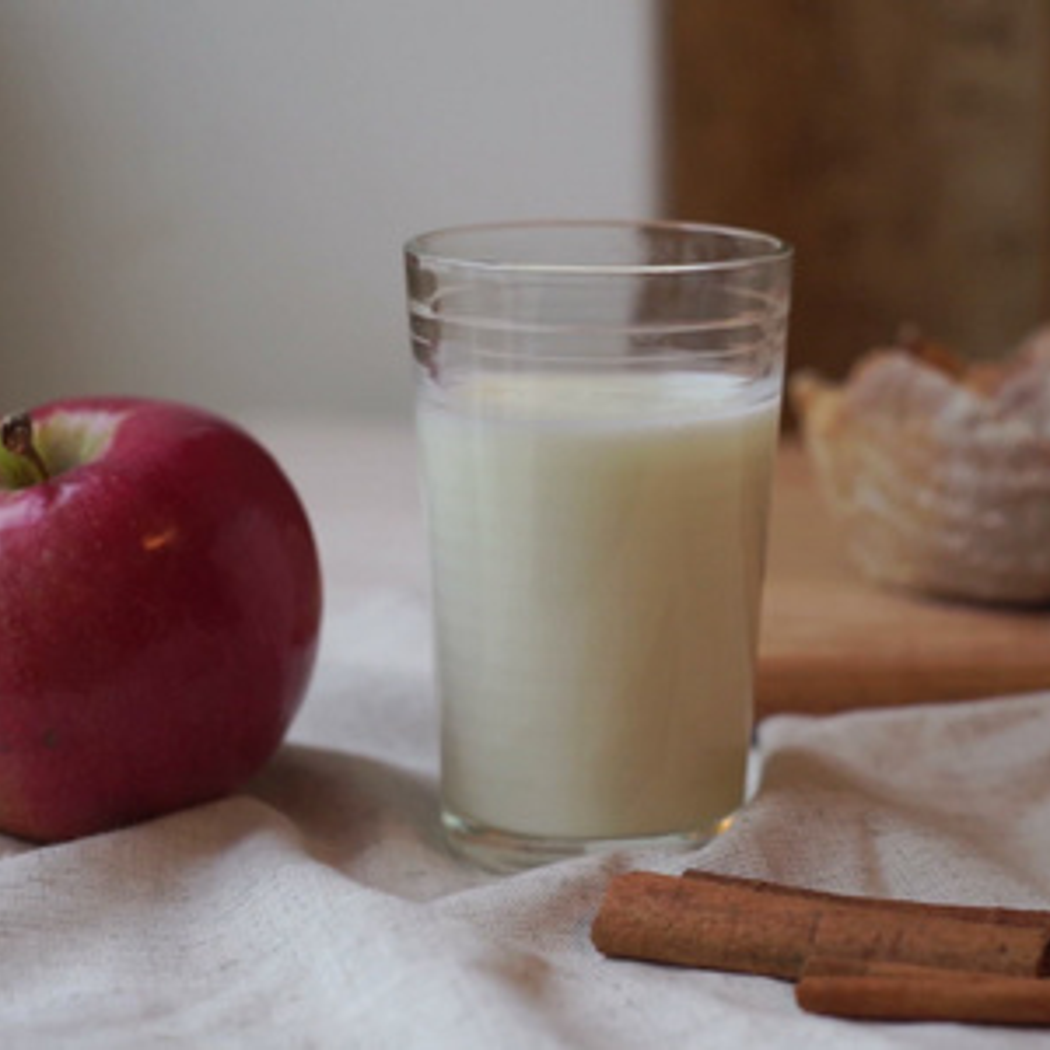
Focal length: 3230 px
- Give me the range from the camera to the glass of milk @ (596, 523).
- 53 cm.
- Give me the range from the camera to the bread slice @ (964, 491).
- 69 cm.
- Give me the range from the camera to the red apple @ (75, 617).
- 53 cm.
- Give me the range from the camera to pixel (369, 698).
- 63 cm.
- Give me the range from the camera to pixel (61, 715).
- 53 cm.
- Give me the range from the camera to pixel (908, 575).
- 70 cm.
